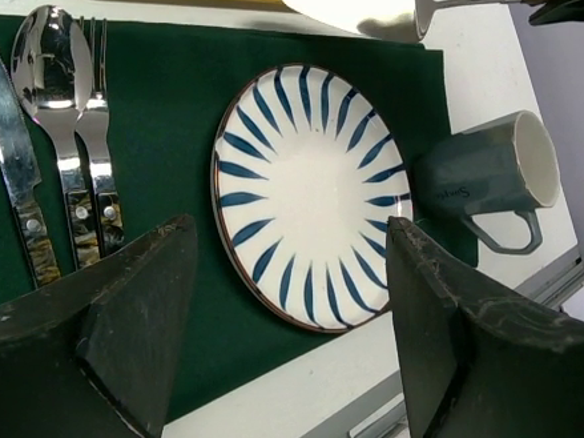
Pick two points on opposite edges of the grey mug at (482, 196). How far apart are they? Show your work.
Actual span ≈ 11.8 cm
Edges: (430, 215), (558, 170)
Span in pixels = √((558 − 430)² + (215 − 170)²) = 136 px
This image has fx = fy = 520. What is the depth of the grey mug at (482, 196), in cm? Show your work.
Distance = focal length × actual span ÷ span in pixels = 520 × 11.8 ÷ 136 = 45.1 cm
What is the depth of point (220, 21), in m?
0.394
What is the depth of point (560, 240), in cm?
73.4
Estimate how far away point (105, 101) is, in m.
0.298
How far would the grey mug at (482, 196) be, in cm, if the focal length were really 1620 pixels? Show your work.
Distance = focal length × actual span ÷ span in pixels = 1620 × 11.8 ÷ 136 = 140.6 cm
